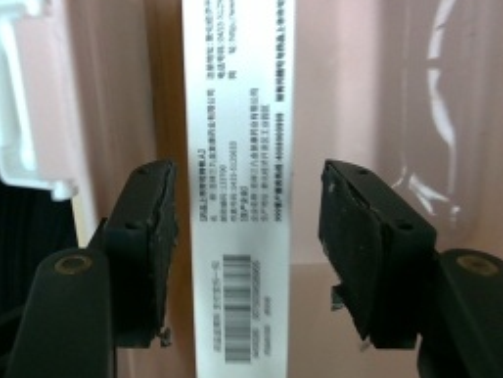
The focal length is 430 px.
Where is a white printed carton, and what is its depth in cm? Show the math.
Pixel: (239, 175)
Endpoints: (188, 164), (290, 164)
Apparent size = 290 - 188 = 102 px
Real size ~ 2.7 cm
Depth = focal length * real size / apparent size = 430 * 2.7 / 102 = 11.4 cm
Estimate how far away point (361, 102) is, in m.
0.203
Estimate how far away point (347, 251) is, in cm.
8.4
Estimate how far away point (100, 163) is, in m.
0.082
